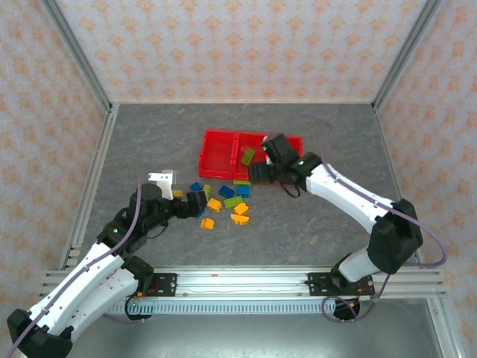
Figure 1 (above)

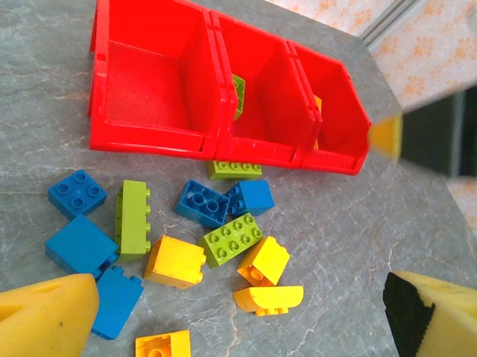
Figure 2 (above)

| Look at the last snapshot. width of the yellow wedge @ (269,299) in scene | 26 millimeters |
